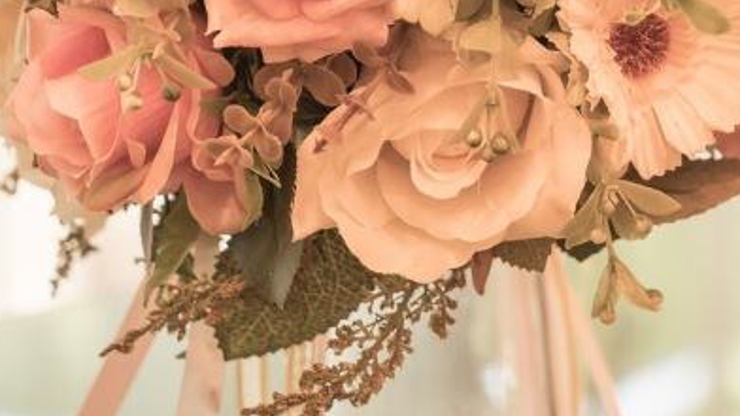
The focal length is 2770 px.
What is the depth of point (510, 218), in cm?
73.5
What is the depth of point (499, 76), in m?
0.731
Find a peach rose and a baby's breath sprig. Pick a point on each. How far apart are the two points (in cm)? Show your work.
Peach rose: at (442, 159), depth ~ 73.9 cm
Baby's breath sprig: at (369, 348), depth ~ 75.7 cm
Difference in the image plane ~ 5.8 cm
Depth difference = 75.7 - 73.9 = 1.8 cm
Straight-line distance = sqrt(difference in the image plane**2 + depth difference**2) = sqrt(5.8**2 + 1.8**2) = 6.1 cm
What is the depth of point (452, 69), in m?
0.744
